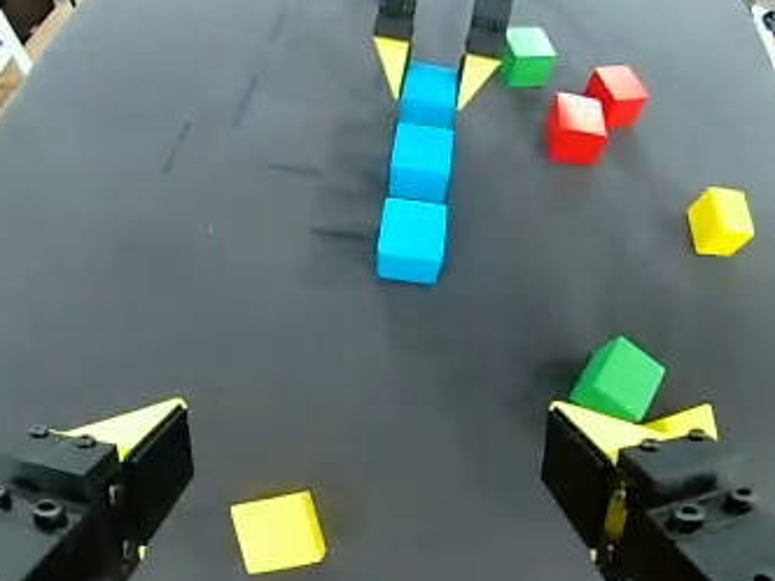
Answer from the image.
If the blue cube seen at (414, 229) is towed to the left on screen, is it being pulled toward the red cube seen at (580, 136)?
no
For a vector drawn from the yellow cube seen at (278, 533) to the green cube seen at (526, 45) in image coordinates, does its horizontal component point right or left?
right
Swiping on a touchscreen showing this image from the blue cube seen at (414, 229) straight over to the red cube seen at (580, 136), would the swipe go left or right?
right
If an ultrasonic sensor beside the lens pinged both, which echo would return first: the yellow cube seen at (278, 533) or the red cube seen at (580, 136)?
the yellow cube
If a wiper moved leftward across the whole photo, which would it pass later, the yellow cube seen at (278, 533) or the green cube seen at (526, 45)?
the yellow cube
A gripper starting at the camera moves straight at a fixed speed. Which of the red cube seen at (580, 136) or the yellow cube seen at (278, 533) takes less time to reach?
the yellow cube
